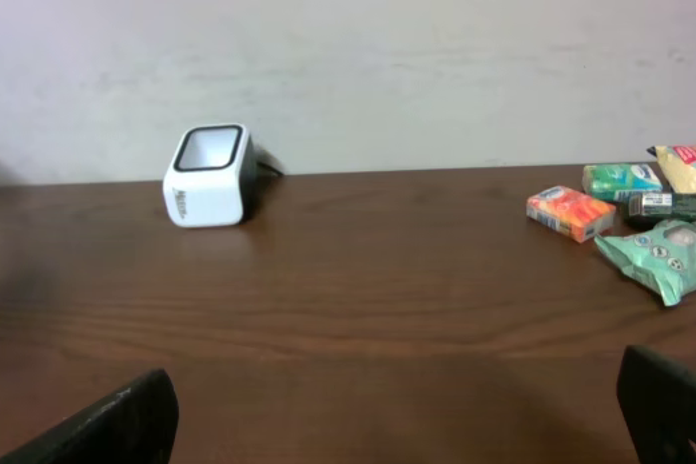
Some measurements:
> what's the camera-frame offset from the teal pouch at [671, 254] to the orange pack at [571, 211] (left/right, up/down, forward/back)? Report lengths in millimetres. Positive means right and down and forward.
(-50, -39, 76)
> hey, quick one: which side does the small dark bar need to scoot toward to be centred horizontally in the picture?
left
